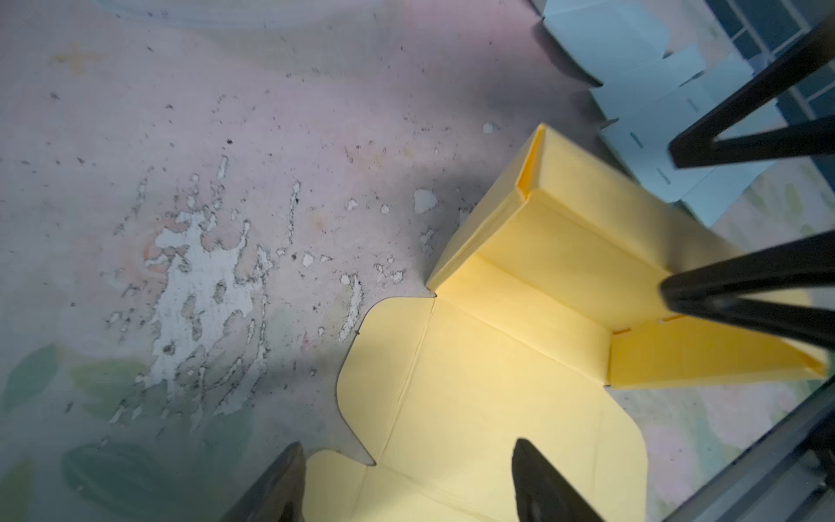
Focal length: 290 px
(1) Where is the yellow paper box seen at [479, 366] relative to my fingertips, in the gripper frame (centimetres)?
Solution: 5.1cm to the right, then 4.5cm down, then 8.9cm forward
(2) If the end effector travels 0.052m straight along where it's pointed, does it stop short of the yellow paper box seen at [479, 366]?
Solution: yep
